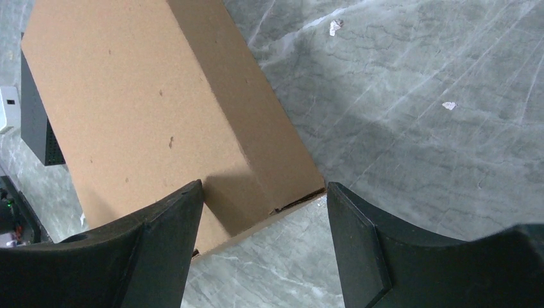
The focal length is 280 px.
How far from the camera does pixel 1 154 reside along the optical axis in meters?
0.596

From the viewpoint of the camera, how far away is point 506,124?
12.4cm

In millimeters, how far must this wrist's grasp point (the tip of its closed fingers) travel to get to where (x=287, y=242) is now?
68

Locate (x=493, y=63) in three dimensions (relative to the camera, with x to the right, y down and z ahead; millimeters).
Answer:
(98, -40, 125)

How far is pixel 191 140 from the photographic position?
0.479 feet

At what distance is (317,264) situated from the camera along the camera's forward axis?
18.7 centimetres

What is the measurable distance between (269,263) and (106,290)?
0.522 ft

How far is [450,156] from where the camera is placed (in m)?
0.138

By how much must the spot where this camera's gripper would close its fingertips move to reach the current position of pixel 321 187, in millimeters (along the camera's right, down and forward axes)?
(30, 0, 2)

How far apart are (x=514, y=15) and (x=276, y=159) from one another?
12.2 centimetres

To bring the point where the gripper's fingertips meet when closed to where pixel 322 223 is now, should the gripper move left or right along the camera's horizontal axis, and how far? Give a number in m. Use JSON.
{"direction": "right", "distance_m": 0.035}

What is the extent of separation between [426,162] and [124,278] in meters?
0.141

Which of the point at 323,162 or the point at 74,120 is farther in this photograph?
the point at 74,120

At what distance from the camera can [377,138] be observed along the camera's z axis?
15.7 centimetres

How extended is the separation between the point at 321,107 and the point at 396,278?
12.3cm

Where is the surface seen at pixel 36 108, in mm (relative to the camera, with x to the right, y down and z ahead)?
(-330, -61, 377)

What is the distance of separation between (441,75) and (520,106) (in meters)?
0.035

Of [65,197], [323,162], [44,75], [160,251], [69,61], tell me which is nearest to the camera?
[160,251]

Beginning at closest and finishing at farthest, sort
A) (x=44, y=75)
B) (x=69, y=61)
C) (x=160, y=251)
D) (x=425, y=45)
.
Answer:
(x=160, y=251), (x=425, y=45), (x=69, y=61), (x=44, y=75)

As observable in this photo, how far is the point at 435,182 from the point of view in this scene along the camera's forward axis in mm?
142

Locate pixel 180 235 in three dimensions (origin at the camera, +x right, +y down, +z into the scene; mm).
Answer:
(-39, 33, 111)

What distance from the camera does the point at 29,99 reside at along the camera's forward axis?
38.8 cm

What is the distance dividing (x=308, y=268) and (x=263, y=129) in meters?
0.107

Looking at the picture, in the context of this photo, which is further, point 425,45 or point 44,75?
point 44,75

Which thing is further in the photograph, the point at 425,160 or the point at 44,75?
the point at 44,75

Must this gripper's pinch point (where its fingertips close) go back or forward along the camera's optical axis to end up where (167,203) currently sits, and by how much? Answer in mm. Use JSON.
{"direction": "back", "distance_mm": 43}

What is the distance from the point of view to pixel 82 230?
39.8 cm
